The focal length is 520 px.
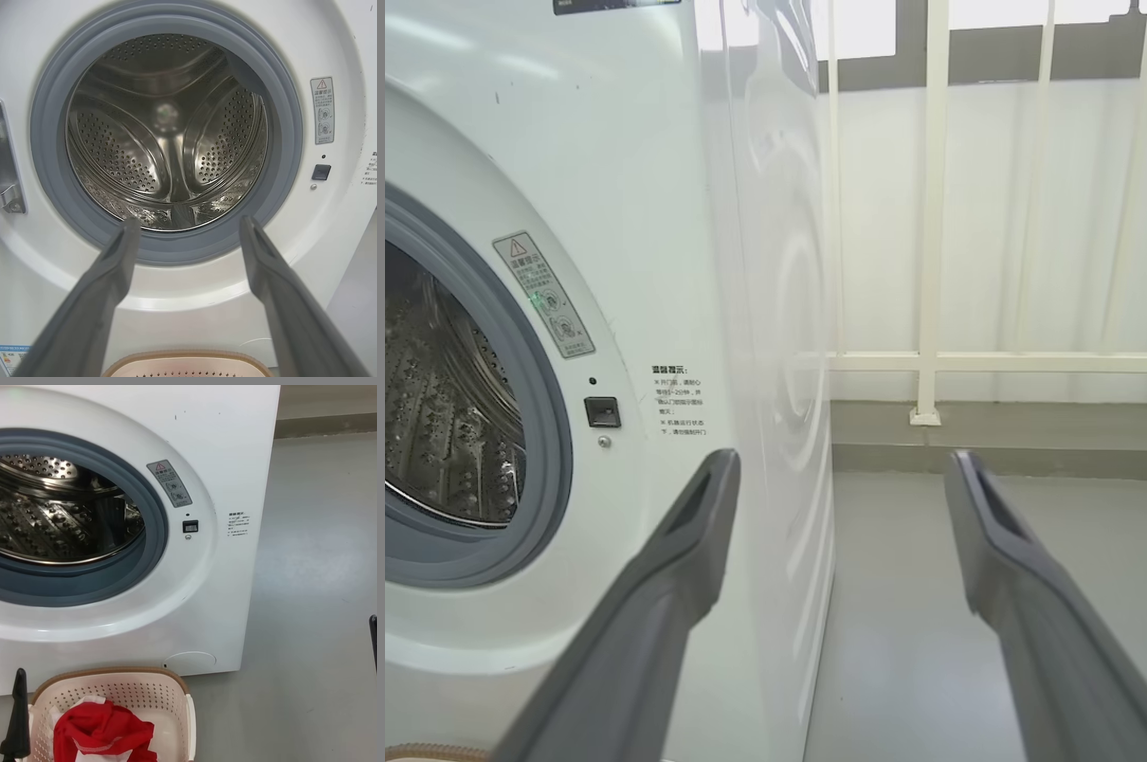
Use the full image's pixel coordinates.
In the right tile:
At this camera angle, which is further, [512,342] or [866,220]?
[866,220]

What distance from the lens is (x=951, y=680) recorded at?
25.24 inches

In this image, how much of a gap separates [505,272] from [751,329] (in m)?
0.15

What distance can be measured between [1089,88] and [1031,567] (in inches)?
46.95

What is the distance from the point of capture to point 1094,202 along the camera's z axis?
39.07 inches

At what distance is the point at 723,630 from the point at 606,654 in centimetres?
34.6

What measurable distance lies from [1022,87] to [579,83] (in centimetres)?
99.4

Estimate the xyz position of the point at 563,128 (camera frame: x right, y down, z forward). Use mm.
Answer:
(-105, -132, 281)

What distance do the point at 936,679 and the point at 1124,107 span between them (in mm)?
1063

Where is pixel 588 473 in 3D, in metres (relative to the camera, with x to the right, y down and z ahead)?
(-0.123, 0.065, 0.380)

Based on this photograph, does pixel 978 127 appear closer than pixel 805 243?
No

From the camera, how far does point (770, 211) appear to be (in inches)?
15.27

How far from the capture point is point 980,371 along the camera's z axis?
3.968 ft

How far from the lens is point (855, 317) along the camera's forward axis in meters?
1.18

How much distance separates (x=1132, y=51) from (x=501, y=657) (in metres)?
1.31

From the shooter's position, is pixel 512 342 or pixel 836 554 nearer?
pixel 512 342

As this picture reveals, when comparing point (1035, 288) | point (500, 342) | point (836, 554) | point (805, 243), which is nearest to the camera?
point (500, 342)

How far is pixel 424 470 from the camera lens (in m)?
0.65

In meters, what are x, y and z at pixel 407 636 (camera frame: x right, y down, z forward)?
(-0.320, 0.229, 0.491)

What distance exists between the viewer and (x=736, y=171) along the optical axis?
0.31 meters

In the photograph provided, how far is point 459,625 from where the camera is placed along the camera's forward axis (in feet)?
1.54

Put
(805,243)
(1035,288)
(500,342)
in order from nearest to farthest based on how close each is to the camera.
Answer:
(500,342), (805,243), (1035,288)

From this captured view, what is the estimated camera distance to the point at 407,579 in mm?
464
